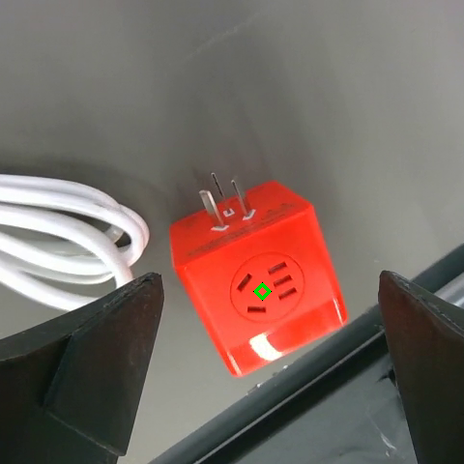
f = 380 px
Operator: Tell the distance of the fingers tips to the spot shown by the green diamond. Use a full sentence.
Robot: The Euclidean distance from the gripper fingertips to the spot shown by the green diamond is 0.5 centimeters.
